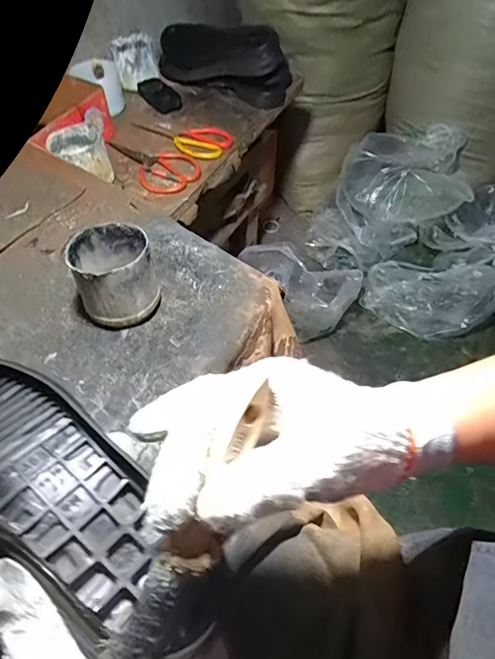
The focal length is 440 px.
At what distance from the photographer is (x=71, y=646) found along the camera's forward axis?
0.703ft

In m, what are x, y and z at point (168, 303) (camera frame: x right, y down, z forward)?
(-0.098, -0.032, 0.549)

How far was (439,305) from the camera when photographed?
119.1cm

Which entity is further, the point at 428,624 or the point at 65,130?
the point at 65,130

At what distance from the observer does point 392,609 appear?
1.248ft

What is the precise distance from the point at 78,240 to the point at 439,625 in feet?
1.680

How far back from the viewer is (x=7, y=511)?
25.6cm

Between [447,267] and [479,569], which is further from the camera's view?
[447,267]

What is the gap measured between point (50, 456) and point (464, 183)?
1.367 metres

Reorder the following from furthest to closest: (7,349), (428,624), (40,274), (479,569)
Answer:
(40,274)
(7,349)
(428,624)
(479,569)

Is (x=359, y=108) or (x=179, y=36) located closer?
(x=179, y=36)

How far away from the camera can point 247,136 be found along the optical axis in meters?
0.894

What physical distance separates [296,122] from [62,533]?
4.653ft

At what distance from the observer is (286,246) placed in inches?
41.59

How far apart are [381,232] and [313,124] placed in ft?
1.347

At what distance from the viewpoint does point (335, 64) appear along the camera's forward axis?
49.47 inches

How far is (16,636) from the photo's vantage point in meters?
0.212

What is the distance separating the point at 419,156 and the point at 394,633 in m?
1.258

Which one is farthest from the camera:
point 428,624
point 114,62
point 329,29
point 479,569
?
point 329,29

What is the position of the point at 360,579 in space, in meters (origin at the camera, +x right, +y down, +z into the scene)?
(0.101, 0.224, 0.395)

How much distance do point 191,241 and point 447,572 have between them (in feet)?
1.572

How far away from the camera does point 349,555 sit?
389 mm

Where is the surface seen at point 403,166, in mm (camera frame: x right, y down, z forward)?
(456, -476, 1285)
